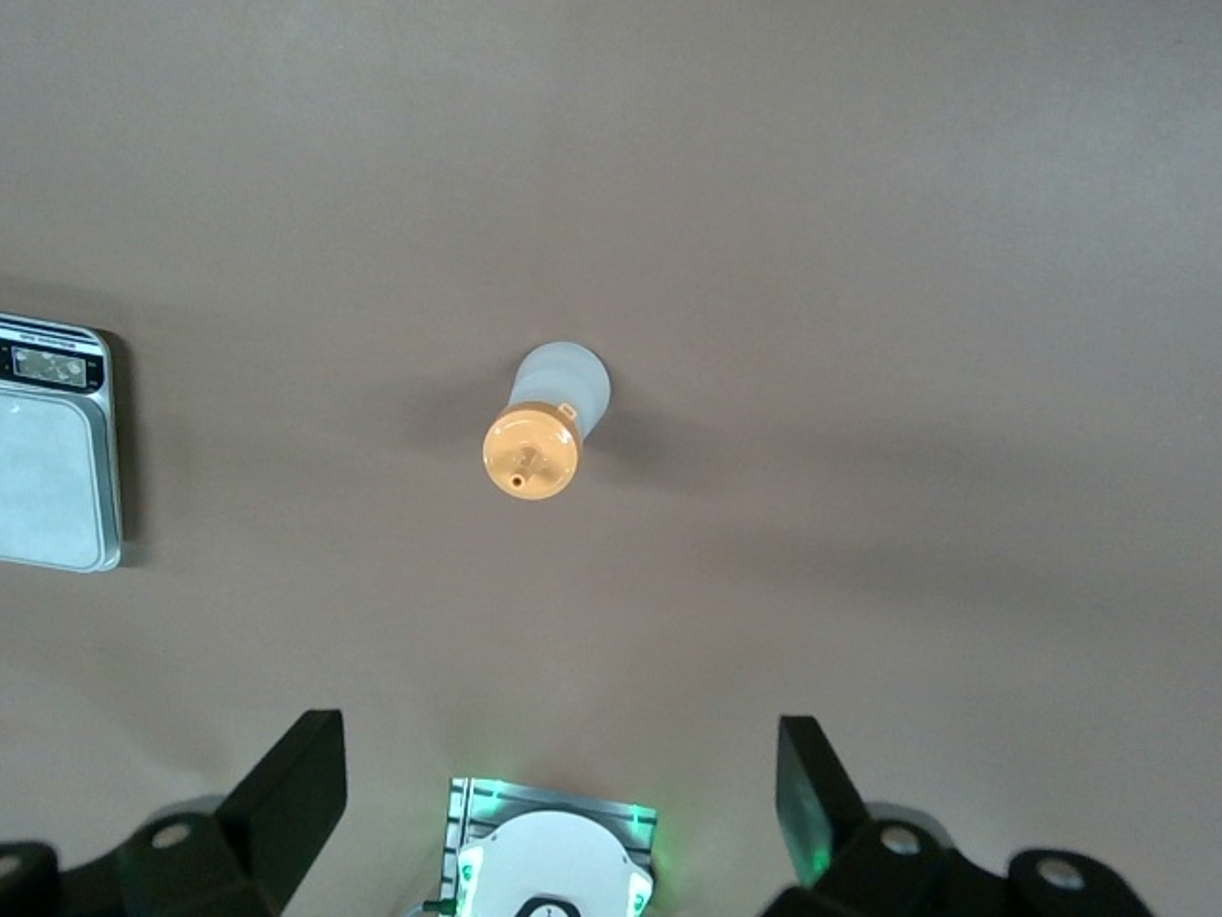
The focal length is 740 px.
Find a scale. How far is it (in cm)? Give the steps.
Position in the image: (58, 396)
Edge pixels: (60, 325), (60, 568)
Apparent size = 568 − 325 = 243 px
Physical size ≈ 19.5 cm
Depth = focal length × physical size ÷ apparent size = 740 × 19.5 ÷ 243 = 59.4 cm
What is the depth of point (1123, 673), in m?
0.61
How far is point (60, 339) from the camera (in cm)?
54.4
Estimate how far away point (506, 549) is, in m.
0.60
